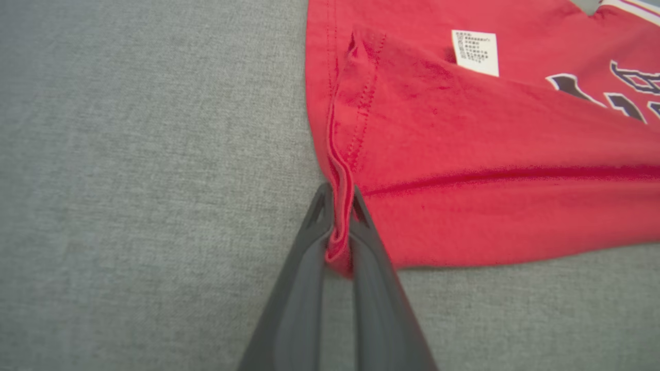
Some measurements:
Q1. I'm checking: the spot at [599, 94] further than 100 millimeters from the camera?
A1. Yes

Q2. What depth does the camera see the spot at [304, 52] at? In millimeters, please. Tell me briefly.
A2. Around 140 millimeters.

Q3. How far off is the spot at [355, 39] from whoever took this picture? In millimeters, please. Tell me briefly.
A3. 139 millimeters.

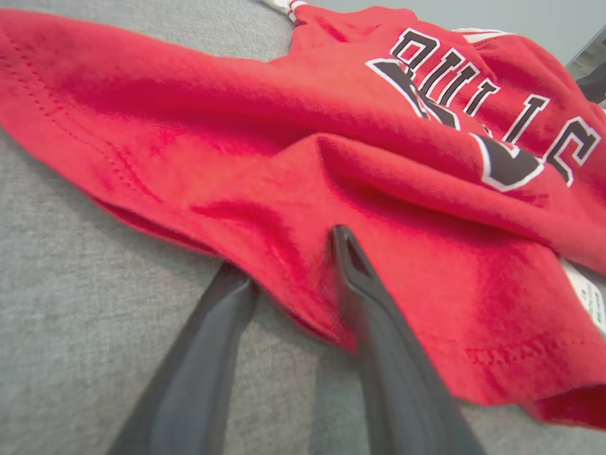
Q4. I'm checking: the spot at [492, 180] further than 200 millimeters from the camera?
A4. No

Q5. What depth does the camera see the spot at [96, 81] at? In millimeters, please. Tell me briefly.
A5. Around 88 millimeters.

Q6. How far off is the spot at [124, 135] from whoever took this picture? In millimeters, please. Tell me briefly.
A6. 92 millimeters.

